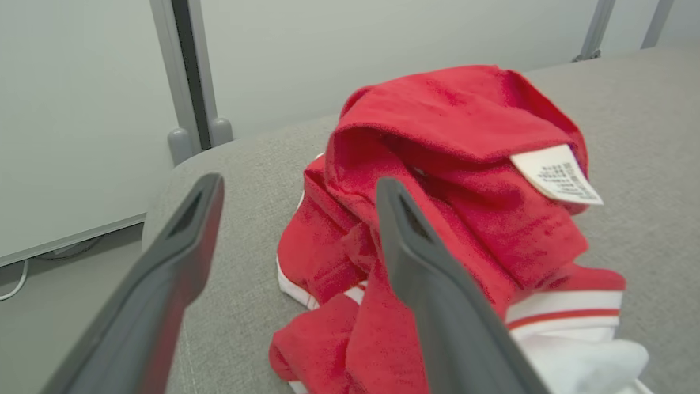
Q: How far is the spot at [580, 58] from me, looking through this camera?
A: 1.132 meters
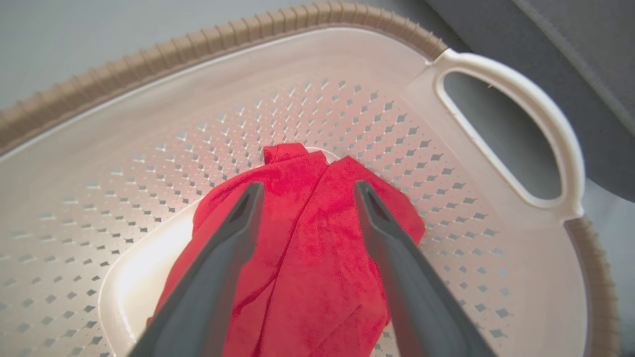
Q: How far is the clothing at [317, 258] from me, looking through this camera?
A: 0.188 meters
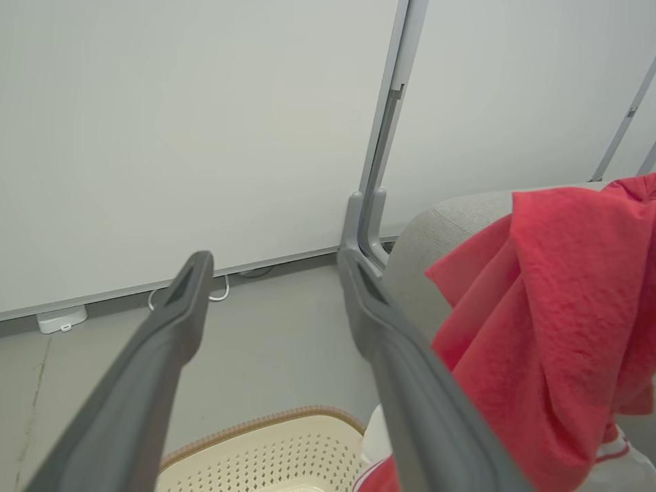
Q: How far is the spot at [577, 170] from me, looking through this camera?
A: 1.331 meters
